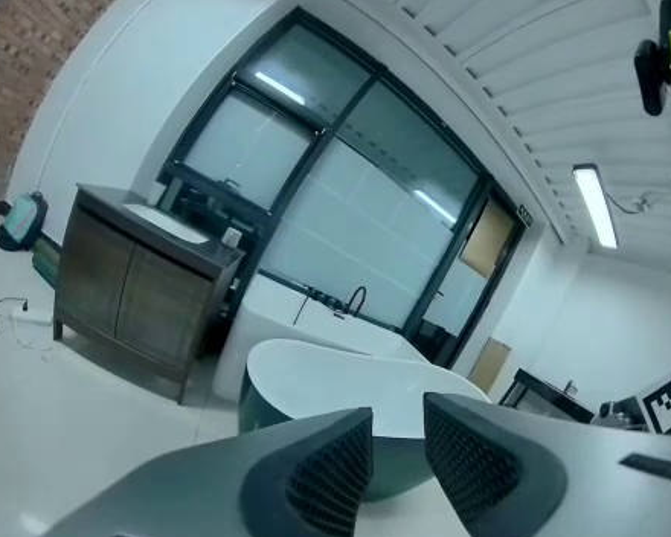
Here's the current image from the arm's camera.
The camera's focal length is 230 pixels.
(1) how far between point x=476, y=395 and point x=560, y=360
I need it in cm.
Solution: ~203 cm.
(2) How far back from the lens is point x=325, y=321 (cm)?
Solution: ~183 cm.
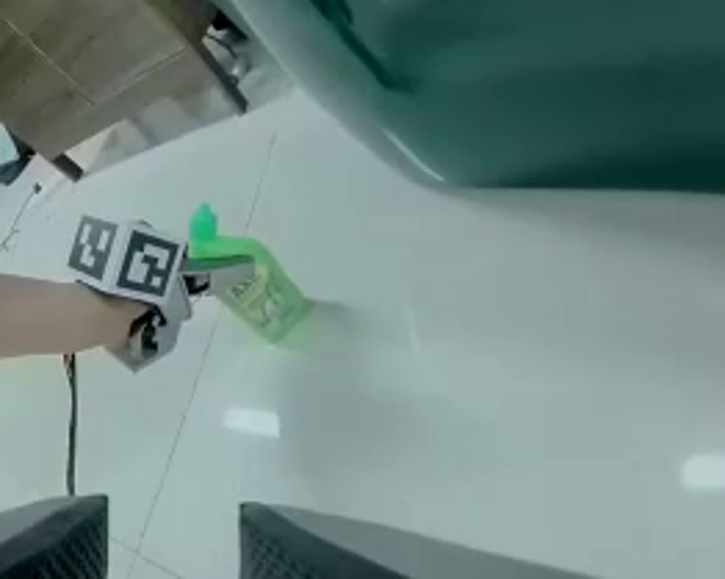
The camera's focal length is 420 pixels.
(3) how far between point x=330, y=383 and point x=460, y=139
I need it in cm.
Solution: ~32 cm.
(4) How far back from the lens is point x=383, y=419 (cm)?
Solution: ~48 cm.
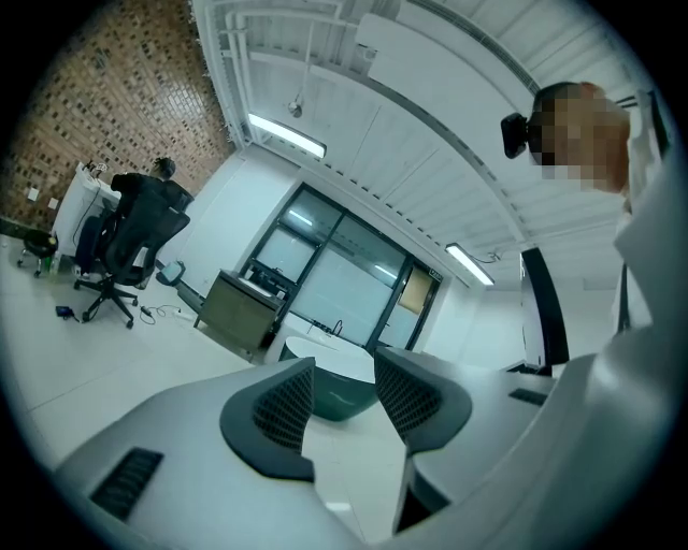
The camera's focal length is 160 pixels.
(5) how far between point x=313, y=201 and point x=292, y=243
I need it in cm.
Solution: ~89 cm.
(6) How far back from the lens is point x=300, y=243 (cm)?
Solution: ~264 cm.
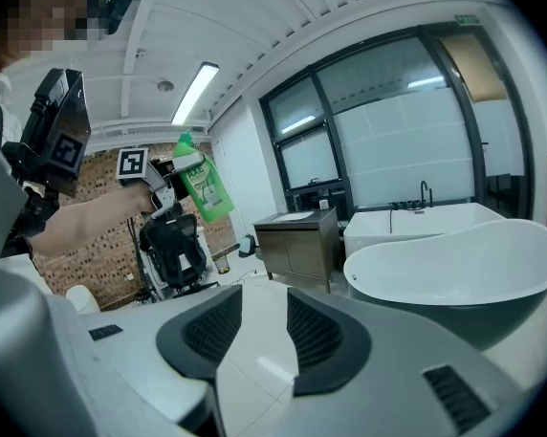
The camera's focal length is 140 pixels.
(7) how far between point x=229, y=239 and point x=251, y=106
I need it in cm.
Solution: ~252 cm.
(8) How far back from the lens is point x=229, y=239 (cm)?
Solution: ~300 cm.
